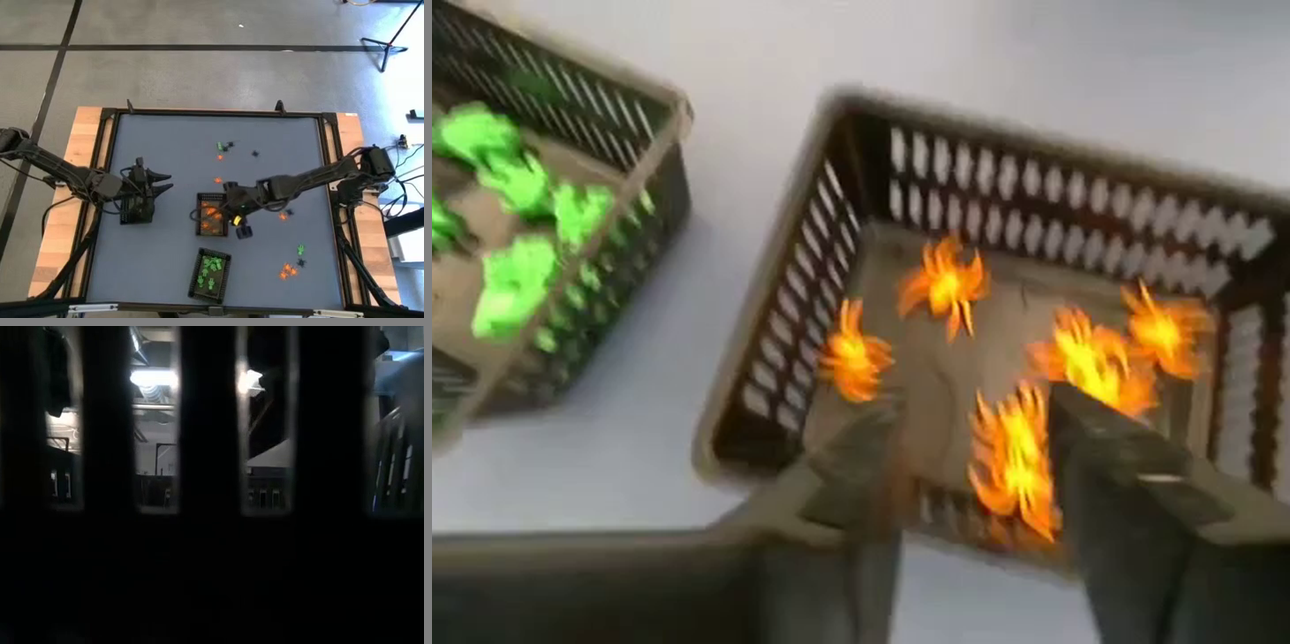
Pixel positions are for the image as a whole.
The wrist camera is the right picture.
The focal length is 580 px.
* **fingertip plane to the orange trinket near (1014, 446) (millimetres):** 61
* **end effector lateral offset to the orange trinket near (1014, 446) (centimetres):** right 1.9
